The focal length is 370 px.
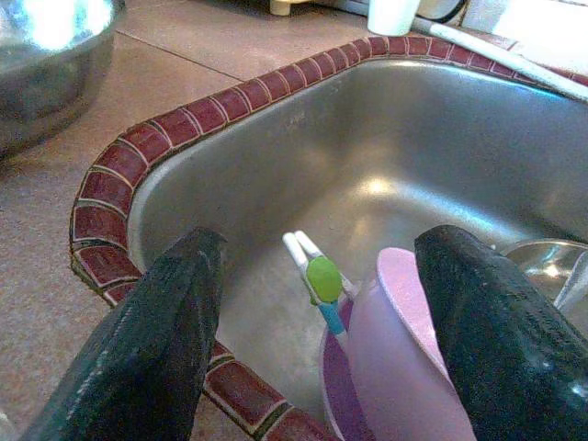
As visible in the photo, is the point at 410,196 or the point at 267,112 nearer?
the point at 267,112

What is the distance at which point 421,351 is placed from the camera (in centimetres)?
13.6

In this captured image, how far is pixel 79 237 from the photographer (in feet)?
0.387

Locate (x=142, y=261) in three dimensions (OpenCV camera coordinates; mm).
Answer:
(-55, 17, 134)

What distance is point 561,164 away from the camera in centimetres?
29.6

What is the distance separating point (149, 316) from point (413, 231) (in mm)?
312

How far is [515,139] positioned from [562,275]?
11.9 cm

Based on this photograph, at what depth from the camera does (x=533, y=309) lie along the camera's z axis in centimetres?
6.3

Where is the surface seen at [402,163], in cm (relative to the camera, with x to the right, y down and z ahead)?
(10.4, -4.9, 35.5)

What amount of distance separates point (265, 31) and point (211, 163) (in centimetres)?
16.1

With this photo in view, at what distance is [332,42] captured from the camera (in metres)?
0.303

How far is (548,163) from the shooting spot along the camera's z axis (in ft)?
0.989

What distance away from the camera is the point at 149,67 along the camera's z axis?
23.4 centimetres

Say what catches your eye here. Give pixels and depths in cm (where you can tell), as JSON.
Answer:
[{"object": "lilac plastic cup", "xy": [390, 354]}, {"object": "small green-tipped utensil", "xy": [317, 280], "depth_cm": 21.4}]

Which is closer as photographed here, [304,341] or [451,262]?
[451,262]

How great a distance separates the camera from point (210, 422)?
0.081 meters

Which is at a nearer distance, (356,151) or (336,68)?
(336,68)

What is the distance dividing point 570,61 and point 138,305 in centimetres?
38.7
